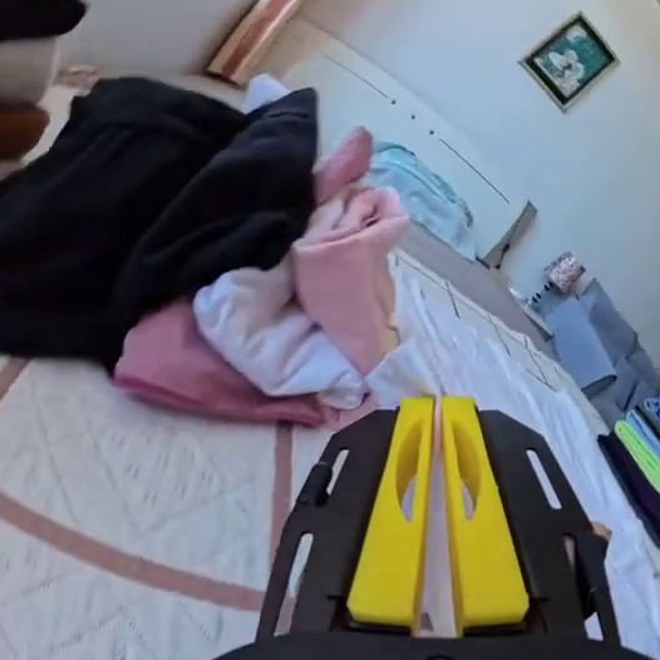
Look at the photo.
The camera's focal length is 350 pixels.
**hey which is further back, the point at x=581, y=415 or the point at x=388, y=423**
point at x=581, y=415

**Estimate how far from the lens the point at x=615, y=473 is. Measure in inches.**
22.1

**From this vantage point, how far off is the point at x=311, y=132, in inches?**
9.1

**farther from camera: the point at x=489, y=295 than the point at x=553, y=535? (Y/N)**
Y

**How far from the camera would you say the point at x=121, y=330 is, in inches?**
6.9

